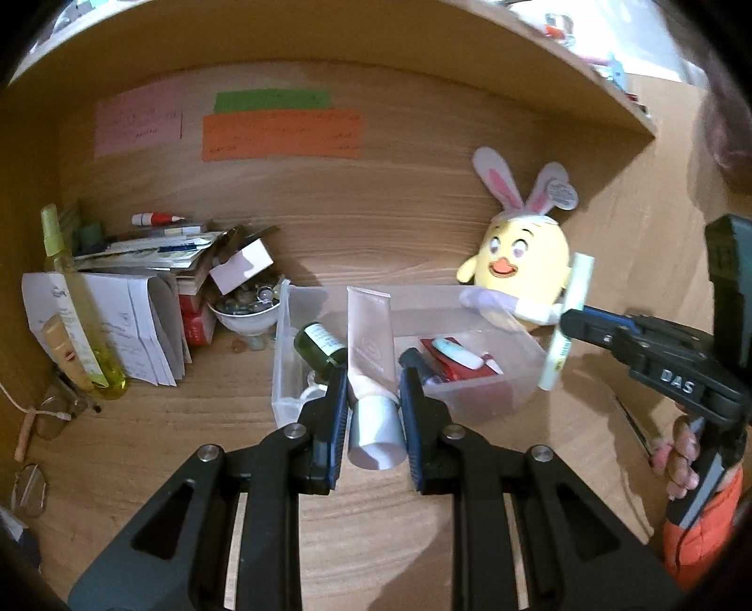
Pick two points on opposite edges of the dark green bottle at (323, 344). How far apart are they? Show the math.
Real size ≈ 3.8 cm
Opposite edges: (307, 362), (333, 335)
Apparent size = sqrt((333 - 307)^2 + (362 - 335)^2) = 37 px
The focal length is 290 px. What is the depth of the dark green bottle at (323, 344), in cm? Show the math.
Distance from the camera = focal length * real size / apparent size = 290 * 3.8 / 37 = 29.8 cm
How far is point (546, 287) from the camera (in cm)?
34.0
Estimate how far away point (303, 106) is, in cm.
28.8
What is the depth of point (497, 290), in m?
0.364
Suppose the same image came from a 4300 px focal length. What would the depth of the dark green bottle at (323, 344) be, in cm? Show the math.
Distance from the camera = focal length * real size / apparent size = 4300 * 3.8 / 37 = 441.6 cm
